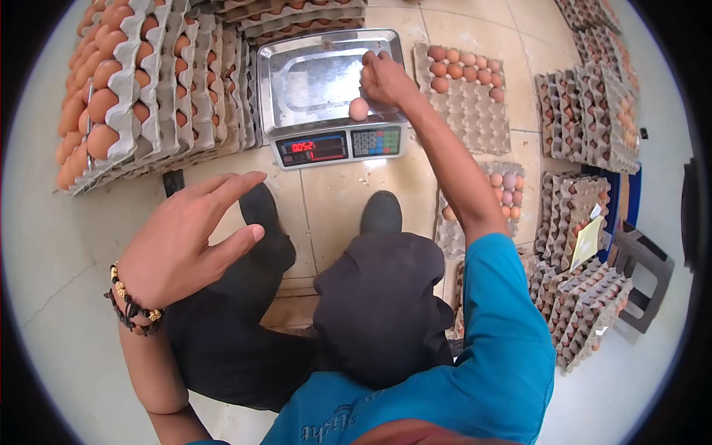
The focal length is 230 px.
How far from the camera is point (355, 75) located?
0.43 m

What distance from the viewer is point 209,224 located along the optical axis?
148mm

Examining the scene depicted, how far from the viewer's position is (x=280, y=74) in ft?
1.40

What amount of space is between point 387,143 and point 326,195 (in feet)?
0.69

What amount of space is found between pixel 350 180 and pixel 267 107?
28.3 cm

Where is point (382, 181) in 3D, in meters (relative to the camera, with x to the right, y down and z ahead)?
(0.083, -0.090, 0.596)

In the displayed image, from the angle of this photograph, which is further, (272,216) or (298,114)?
(272,216)

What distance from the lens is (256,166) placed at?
0.58m

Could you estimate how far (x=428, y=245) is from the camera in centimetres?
22.8

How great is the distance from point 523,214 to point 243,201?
89.5 cm

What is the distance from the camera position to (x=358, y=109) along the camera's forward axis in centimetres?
43.0

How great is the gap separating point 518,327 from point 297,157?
0.54 metres

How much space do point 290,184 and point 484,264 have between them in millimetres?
504

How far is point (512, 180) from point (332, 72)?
573 mm

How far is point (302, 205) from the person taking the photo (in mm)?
616

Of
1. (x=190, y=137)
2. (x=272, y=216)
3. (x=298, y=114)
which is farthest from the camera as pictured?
(x=272, y=216)

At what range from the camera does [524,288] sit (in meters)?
0.20

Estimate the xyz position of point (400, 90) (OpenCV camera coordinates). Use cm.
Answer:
(8.4, -21.4, 34.3)

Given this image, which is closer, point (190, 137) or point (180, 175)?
point (190, 137)

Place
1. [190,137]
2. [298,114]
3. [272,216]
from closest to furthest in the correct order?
[190,137], [298,114], [272,216]

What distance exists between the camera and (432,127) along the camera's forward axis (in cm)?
32.6

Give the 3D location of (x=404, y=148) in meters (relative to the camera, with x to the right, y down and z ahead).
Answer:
(0.134, -0.167, 0.546)
